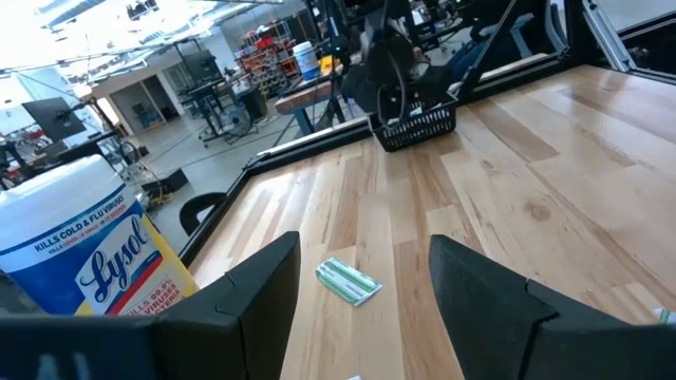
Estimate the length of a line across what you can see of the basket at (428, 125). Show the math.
Real span ≈ 14.8 cm
Edges: (375, 135), (454, 117)
Span in pixels = √((454 - 375)² + (135 - 117)²) = 81 px
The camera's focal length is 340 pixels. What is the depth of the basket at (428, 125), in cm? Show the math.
Distance = focal length × real span / span in pixels = 340 × 14.8 / 81 = 62.1 cm
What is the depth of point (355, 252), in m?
0.413
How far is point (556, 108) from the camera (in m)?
0.547
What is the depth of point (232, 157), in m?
3.875
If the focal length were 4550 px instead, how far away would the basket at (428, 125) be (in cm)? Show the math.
Distance = focal length × real span / span in pixels = 4550 × 14.8 / 81 = 831.4 cm
